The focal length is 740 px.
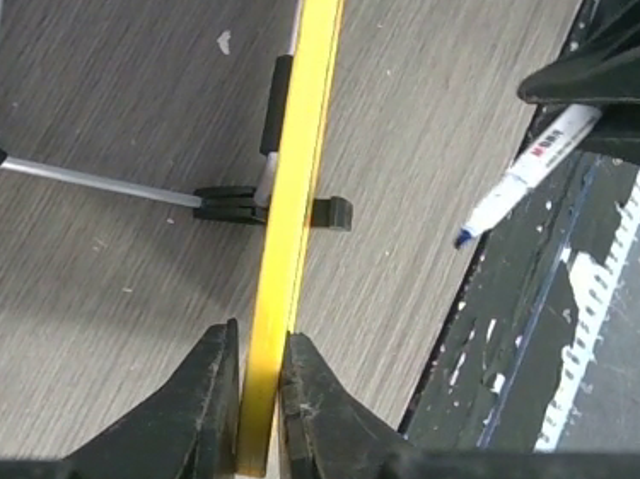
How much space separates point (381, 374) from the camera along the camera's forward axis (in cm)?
39.0

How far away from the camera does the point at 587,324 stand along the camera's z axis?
0.49 meters

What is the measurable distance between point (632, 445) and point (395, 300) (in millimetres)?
254

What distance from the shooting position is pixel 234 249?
33.2 cm

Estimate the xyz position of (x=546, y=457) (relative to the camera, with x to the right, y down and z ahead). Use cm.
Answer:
(1.1, 1.1, 3.6)

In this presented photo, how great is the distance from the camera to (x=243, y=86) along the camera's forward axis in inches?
13.07

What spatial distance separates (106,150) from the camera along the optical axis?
29.4 cm

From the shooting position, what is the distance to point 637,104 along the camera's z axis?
25.2 centimetres

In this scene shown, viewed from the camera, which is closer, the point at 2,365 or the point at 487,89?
the point at 2,365

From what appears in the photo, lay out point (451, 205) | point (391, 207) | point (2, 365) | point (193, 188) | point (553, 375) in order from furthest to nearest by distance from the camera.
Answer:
1. point (553, 375)
2. point (451, 205)
3. point (391, 207)
4. point (193, 188)
5. point (2, 365)

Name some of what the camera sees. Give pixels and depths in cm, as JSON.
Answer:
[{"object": "whiteboard", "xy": [314, 62], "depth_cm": 11.9}]

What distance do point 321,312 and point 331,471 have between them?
0.29 metres

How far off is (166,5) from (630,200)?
354mm

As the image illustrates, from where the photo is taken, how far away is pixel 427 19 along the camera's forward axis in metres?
0.40

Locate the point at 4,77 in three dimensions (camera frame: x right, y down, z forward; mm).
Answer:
(-118, -61, 268)

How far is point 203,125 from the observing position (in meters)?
0.32

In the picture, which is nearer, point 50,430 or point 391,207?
point 50,430

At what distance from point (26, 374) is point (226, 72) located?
0.15 meters
